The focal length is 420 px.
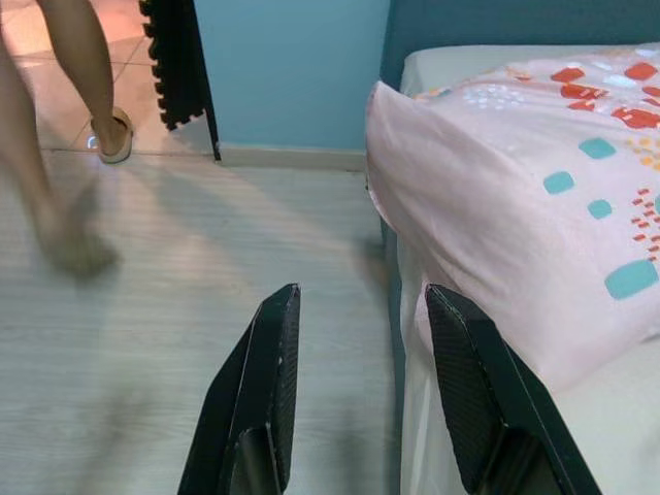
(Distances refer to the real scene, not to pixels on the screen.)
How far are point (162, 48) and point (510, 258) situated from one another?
1005 mm

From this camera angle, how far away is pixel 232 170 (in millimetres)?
1139

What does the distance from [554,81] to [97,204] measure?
1019 mm

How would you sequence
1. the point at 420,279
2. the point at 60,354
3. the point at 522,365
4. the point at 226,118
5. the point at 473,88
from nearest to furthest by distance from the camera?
the point at 522,365, the point at 473,88, the point at 420,279, the point at 60,354, the point at 226,118

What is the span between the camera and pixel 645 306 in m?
0.30

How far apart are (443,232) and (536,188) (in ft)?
0.29

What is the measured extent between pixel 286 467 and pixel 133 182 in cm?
115.0

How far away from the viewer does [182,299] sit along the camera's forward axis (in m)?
0.90

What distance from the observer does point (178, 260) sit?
3.132ft

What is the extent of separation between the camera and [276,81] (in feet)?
3.16

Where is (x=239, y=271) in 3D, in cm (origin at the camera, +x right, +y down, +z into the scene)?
(-20.6, 6.3, 94.3)

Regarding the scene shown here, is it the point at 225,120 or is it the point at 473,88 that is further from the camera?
the point at 225,120

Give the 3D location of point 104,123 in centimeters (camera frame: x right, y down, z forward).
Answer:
(-56.2, -29.8, 103.8)

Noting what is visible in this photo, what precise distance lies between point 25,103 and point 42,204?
188 mm

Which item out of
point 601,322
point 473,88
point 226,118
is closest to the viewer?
point 601,322

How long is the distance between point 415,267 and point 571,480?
472 mm

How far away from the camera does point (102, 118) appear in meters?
1.02

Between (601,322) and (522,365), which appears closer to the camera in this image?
(522,365)

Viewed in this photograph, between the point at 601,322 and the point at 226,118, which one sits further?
the point at 226,118

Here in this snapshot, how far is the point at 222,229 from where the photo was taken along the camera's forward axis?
101.2 centimetres

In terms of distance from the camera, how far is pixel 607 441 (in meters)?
0.33

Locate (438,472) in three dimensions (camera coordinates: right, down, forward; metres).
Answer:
(0.108, 0.232, 0.427)

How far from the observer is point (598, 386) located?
1.171ft
